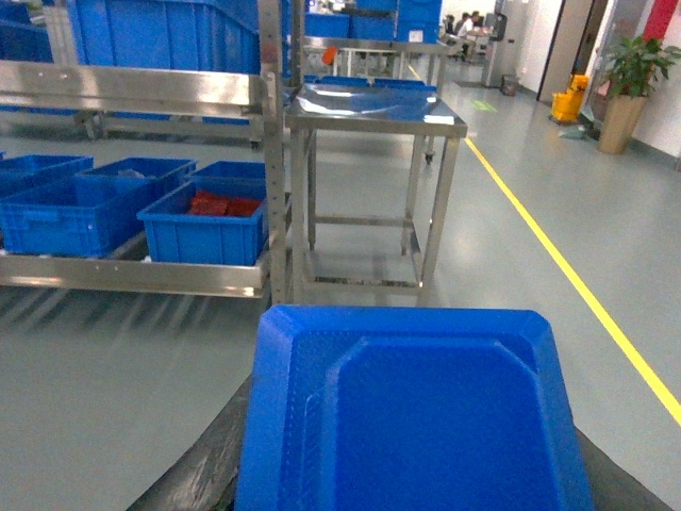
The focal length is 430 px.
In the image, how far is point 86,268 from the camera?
4.298 feet

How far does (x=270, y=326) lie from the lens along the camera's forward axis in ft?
0.227

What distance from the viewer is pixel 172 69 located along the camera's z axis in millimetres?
1021

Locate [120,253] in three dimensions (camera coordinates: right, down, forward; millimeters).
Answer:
(-726, -38, 1352)

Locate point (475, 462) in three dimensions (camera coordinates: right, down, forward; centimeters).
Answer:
(1.8, 2.9, 6.3)

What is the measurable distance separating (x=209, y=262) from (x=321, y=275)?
0.732 meters

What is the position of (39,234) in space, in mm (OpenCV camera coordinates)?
(-969, -97, 1331)

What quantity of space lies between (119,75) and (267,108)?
359 mm

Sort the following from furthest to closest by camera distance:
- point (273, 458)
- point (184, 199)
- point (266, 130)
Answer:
point (184, 199)
point (266, 130)
point (273, 458)

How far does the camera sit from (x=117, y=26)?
982mm

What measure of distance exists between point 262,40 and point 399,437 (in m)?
1.208

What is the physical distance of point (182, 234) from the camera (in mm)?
1292

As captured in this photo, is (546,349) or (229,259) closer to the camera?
(546,349)

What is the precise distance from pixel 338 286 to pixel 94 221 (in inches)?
32.25

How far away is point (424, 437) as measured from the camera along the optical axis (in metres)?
0.065

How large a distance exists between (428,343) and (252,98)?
112.7 cm

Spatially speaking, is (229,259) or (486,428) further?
(229,259)

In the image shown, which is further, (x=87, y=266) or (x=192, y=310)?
(x=192, y=310)

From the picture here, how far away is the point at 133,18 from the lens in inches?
38.40

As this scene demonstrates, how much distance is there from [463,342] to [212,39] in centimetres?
114.4

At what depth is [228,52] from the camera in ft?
3.706

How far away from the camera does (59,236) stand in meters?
1.333

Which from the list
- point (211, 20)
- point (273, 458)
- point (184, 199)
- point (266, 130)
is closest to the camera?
point (273, 458)
